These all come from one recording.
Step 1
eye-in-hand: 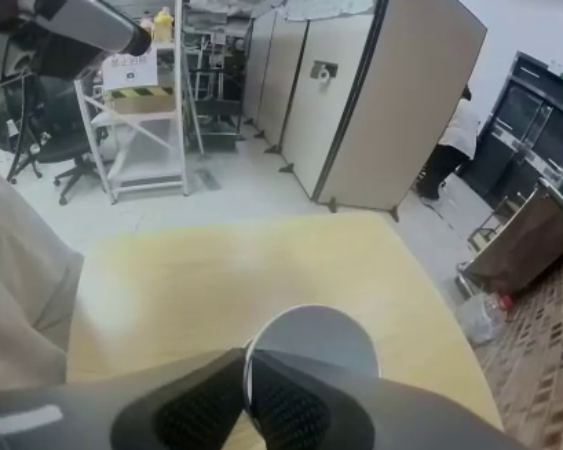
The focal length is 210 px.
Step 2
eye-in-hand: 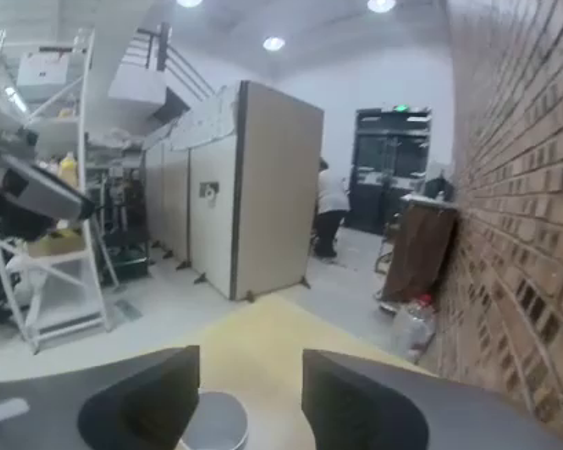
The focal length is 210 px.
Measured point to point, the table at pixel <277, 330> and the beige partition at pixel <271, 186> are 1.42 meters apart.
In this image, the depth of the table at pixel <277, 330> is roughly 0.45 meters.
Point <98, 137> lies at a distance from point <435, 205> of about 4.97 meters.
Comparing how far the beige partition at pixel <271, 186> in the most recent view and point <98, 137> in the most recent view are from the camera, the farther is point <98, 137> in the most recent view.
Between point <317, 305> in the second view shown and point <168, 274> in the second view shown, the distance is 1.67 meters.
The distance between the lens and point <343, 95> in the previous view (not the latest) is 1.29 meters.
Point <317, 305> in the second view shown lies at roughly 1.91 meters from the camera.
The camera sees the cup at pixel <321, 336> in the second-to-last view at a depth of 0.12 meters.
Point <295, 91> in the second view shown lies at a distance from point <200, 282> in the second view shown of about 5.88 meters.
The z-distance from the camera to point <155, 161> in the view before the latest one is 1.50 meters.
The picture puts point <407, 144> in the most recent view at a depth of 4.64 meters.
